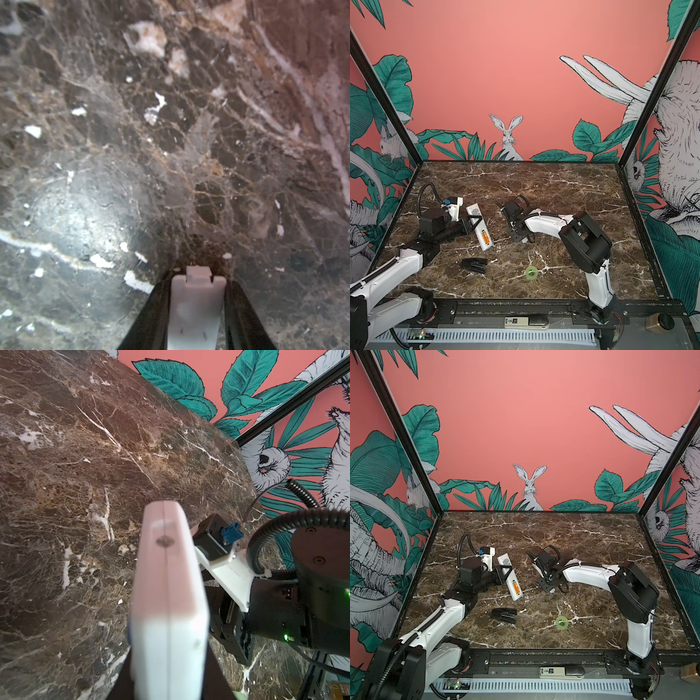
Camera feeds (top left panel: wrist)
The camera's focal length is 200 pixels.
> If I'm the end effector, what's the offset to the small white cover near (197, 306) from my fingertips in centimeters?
Right 0.2 centimetres, down 0.1 centimetres, back 0.6 centimetres.
